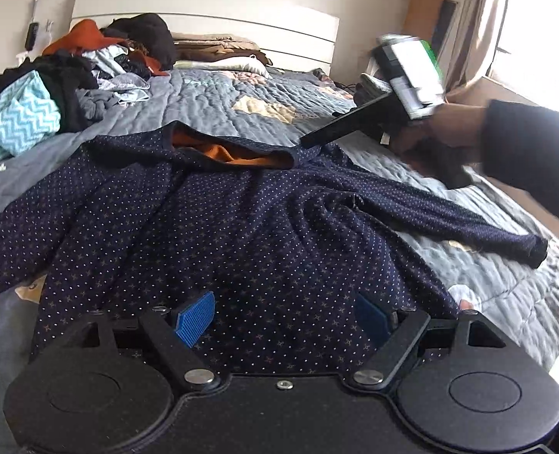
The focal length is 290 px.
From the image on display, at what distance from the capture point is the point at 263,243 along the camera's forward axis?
0.298m

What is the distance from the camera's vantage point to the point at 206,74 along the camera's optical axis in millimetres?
1081

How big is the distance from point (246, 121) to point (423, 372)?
71.0 cm

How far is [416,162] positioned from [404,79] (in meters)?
0.100

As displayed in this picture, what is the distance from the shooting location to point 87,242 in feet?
0.763

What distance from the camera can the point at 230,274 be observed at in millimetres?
255

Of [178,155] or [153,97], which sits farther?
[153,97]

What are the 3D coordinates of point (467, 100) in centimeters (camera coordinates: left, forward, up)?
(-112.2, 135.1, 75.9)

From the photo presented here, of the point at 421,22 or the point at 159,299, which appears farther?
the point at 421,22

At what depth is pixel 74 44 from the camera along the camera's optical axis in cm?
61.7

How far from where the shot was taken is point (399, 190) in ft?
1.601

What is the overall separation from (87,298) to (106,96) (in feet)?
1.815

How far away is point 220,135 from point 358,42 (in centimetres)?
170.3

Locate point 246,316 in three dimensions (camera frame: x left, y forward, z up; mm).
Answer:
(26, 222, -70)

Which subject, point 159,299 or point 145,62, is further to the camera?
point 145,62

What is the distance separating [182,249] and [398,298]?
21.4cm

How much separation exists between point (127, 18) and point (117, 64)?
2.164ft

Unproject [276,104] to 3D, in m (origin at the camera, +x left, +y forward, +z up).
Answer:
(0.011, 0.895, 0.403)

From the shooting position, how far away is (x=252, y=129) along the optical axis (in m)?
0.636

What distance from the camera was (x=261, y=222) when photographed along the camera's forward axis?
335mm

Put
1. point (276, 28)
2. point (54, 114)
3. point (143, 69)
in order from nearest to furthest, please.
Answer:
point (54, 114)
point (143, 69)
point (276, 28)

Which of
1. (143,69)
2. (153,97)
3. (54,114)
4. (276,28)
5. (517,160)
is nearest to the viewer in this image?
(517,160)

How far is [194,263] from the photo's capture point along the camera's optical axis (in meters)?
0.256
